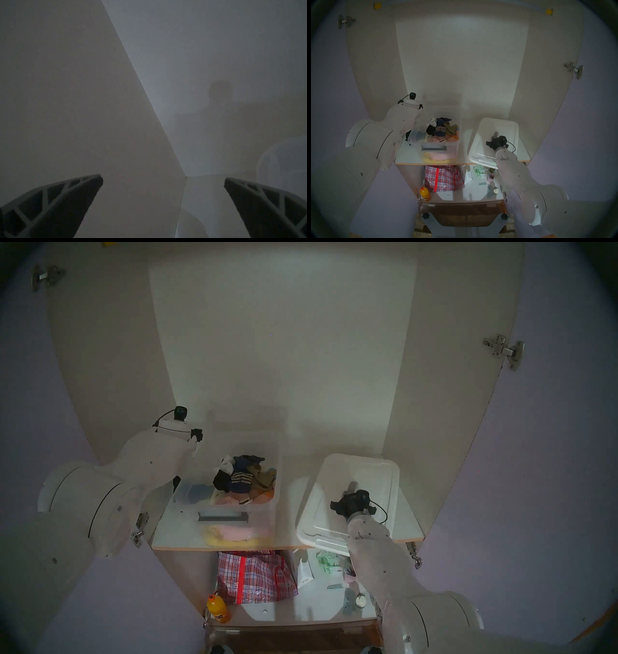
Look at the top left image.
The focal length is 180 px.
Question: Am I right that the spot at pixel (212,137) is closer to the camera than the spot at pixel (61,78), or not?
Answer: no

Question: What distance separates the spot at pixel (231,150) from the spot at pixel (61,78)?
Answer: 36.0 centimeters

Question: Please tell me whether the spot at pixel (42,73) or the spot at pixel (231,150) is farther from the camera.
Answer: the spot at pixel (231,150)

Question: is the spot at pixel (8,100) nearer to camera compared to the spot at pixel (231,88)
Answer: yes

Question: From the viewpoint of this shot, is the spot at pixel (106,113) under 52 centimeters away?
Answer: yes

